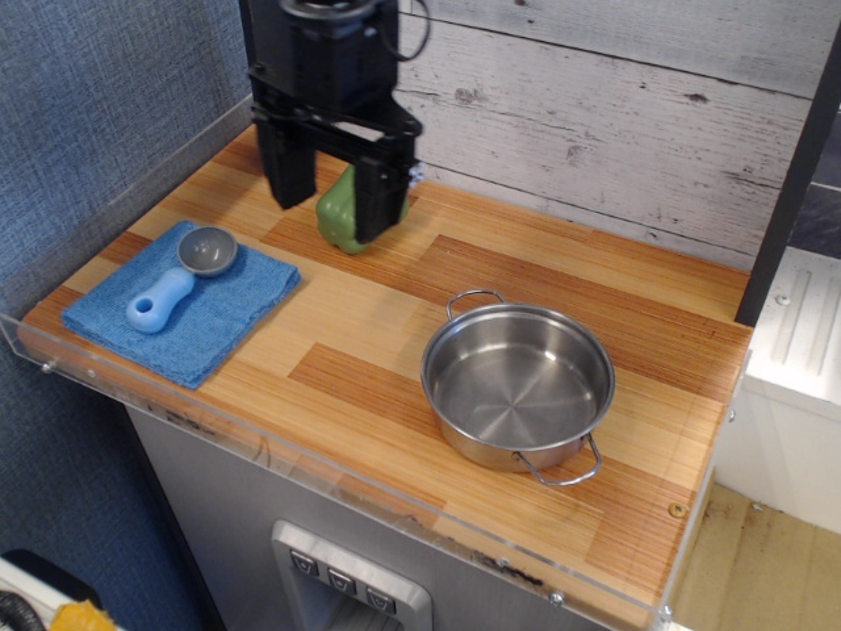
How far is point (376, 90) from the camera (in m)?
0.378
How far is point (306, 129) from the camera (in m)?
0.391
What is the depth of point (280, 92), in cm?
38.2
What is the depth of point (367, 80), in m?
0.369
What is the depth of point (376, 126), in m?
0.358
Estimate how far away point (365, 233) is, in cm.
39.1
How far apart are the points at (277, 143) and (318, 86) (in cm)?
4.7
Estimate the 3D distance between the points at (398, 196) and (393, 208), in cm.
0.8
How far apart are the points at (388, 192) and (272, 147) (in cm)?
6.8
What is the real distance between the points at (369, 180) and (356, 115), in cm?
3.0
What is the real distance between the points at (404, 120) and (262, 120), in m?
0.078
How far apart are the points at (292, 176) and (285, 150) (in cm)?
1.7
